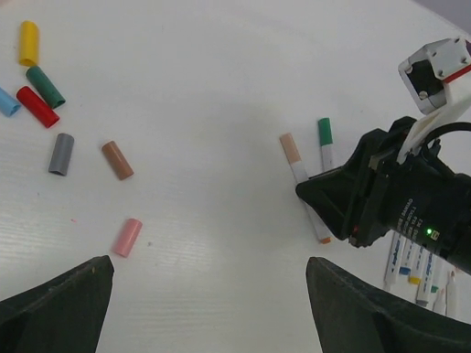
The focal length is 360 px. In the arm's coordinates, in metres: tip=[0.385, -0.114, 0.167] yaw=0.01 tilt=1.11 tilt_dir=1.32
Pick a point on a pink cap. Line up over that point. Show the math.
Pink cap: at (128, 236)
Going straight down, the gripper lands at: (127, 273)
Offset right in the image ≈ -0.002 m
Offset up in the image ≈ 0.029 m
Image right, in the arm's axes = (cos(yaw), sin(yaw)) = (cos(0.01), sin(0.01)) = (1.000, 0.010)
Image up, in the arm's axes = (-sin(yaw), cos(yaw)) = (-0.010, 1.000)
Move = offset right × image right + offset up × image up = -0.002 × (1.000, 0.010) + 0.029 × (-0.010, 1.000) = (-0.002, 0.029) m
New position = tip + move = (0.385, -0.114) + (-0.002, 0.029) = (0.383, -0.085) m
Distance to move = √((-0.002)² + 0.029²) = 0.029 m
Lined up to begin with (within 0.02 m)? 0.029 ≥ 0.02, so no
